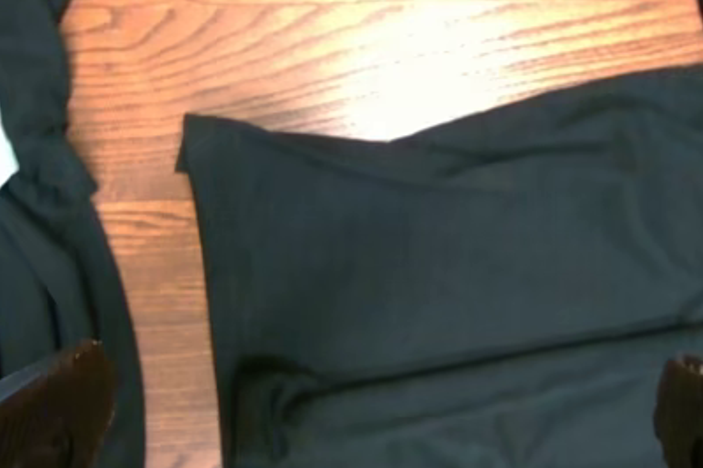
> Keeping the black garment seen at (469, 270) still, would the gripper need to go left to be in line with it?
no
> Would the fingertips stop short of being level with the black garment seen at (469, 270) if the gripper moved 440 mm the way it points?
no
